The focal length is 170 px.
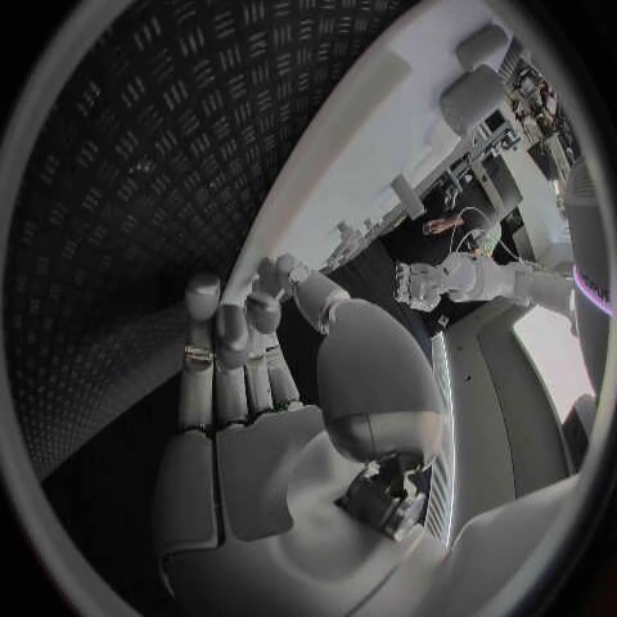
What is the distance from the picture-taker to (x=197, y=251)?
0.080 metres

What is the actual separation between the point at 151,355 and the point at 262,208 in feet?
0.443

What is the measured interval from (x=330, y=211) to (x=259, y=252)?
5.1 centimetres

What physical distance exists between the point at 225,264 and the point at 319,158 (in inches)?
3.07

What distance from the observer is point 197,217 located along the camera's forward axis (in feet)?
0.210

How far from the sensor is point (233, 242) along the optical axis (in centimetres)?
9.7

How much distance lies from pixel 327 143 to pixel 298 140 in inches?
0.61

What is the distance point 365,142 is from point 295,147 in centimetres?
3.3

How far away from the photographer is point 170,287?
8.1cm

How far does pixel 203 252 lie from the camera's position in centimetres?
8.4

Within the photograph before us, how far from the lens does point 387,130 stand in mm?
64

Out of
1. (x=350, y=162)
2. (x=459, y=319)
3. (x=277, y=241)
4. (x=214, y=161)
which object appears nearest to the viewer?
(x=214, y=161)

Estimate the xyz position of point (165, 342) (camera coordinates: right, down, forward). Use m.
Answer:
(-0.118, 0.024, 0.119)

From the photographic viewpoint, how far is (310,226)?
0.105 m

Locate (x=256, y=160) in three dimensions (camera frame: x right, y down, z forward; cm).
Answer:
(-2.0, -5.1, 6.3)

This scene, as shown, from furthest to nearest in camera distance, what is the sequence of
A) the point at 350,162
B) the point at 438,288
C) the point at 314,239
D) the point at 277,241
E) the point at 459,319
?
the point at 459,319
the point at 438,288
the point at 314,239
the point at 277,241
the point at 350,162

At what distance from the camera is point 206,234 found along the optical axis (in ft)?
0.248

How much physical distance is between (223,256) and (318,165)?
70 millimetres

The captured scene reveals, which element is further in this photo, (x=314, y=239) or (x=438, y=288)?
(x=438, y=288)

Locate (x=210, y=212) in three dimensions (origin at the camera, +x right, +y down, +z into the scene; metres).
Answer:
(-0.043, -0.035, 0.068)

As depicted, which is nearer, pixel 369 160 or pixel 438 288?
pixel 369 160

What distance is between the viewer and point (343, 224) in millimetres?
137

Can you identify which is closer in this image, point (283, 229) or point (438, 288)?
point (283, 229)
